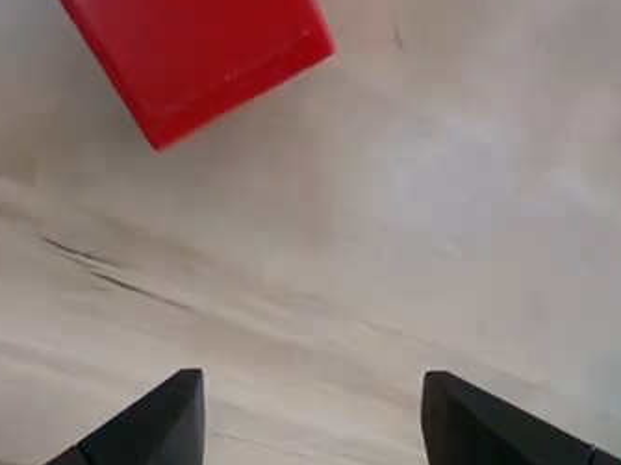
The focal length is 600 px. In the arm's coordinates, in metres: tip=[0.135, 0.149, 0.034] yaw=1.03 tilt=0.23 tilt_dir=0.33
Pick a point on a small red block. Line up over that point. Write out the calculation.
Small red block: at (190, 39)
Where the gripper would land: (271, 307)
Offset right in the image ≈ -0.017 m
Offset up in the image ≈ 0.061 m
Image right, in the arm's axes = (cos(yaw), sin(yaw)) = (cos(1.03), sin(1.03)) = (0.515, 0.857)
Image up, in the arm's axes = (-sin(yaw), cos(yaw)) = (-0.857, 0.515)
Move = offset right × image right + offset up × image up = -0.017 × (0.515, 0.857) + 0.061 × (-0.857, 0.515) = (-0.061, 0.017) m
Goal = tip + move = (0.135, 0.149) + (-0.061, 0.017) = (0.074, 0.166) m
Distance to move = √((-0.061)² + 0.017²) = 0.063 m
Lined up already (within 0.02 m)? 0.063 ≥ 0.02, so no
